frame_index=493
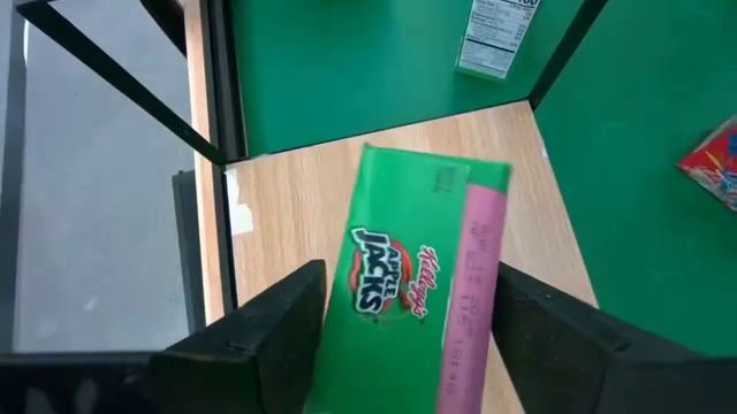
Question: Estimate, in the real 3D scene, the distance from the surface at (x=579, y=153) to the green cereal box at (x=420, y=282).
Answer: Straight line: 22.6 centimeters.

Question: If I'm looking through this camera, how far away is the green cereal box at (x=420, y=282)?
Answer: I'd estimate 8.7 centimeters.

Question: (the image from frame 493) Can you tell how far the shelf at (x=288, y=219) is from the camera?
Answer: The shelf at (x=288, y=219) sits about 22.2 centimeters away.

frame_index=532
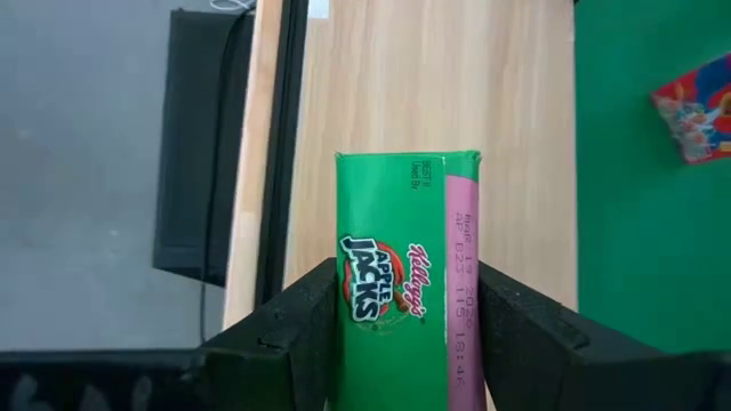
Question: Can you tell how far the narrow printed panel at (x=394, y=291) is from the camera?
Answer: Approximately 8.2 centimeters.

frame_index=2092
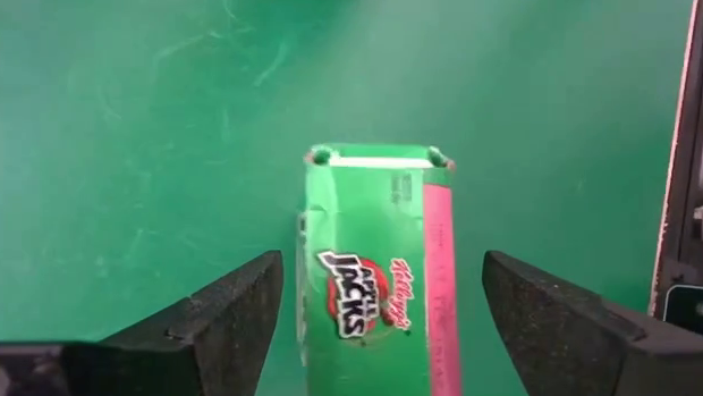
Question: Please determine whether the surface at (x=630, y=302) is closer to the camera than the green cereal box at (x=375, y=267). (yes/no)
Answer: No.

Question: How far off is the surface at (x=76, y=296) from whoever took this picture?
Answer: I'd say 18.5 centimeters.

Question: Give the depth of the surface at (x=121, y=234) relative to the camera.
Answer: That's 19.4 centimeters.

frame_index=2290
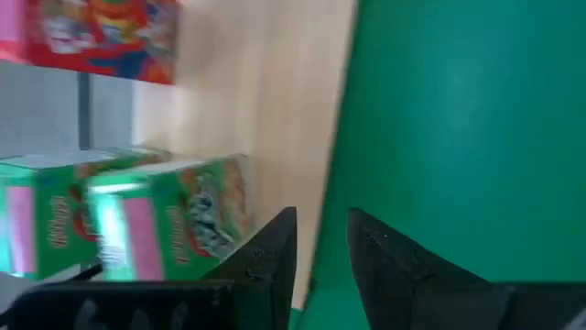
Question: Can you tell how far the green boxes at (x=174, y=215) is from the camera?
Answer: The green boxes at (x=174, y=215) sits about 17.2 centimeters away.

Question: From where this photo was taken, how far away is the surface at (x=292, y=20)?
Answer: About 23.2 centimeters.

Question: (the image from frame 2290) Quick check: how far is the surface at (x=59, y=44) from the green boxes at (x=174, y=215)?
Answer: Roughly 12.0 centimeters.

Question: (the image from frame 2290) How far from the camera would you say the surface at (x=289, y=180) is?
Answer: 25.4 centimeters.

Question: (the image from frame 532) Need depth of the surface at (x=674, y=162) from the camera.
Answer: Depth: 31.4 centimeters.

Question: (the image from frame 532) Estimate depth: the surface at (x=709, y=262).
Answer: Looks like 30.6 centimeters.

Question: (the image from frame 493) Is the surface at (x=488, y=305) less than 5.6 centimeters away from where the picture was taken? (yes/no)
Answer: No.

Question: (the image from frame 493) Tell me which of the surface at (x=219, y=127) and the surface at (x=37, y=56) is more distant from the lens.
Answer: The farther one is the surface at (x=37, y=56).

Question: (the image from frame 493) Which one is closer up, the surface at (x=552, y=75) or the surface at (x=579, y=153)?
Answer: That's the surface at (x=552, y=75).

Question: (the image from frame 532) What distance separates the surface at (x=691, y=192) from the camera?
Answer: Depth: 31.2 centimeters.

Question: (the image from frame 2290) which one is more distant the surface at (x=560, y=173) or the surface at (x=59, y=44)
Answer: The surface at (x=560, y=173) lies farther out.

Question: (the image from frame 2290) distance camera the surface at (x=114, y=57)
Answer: Roughly 20.5 centimeters from the viewpoint.

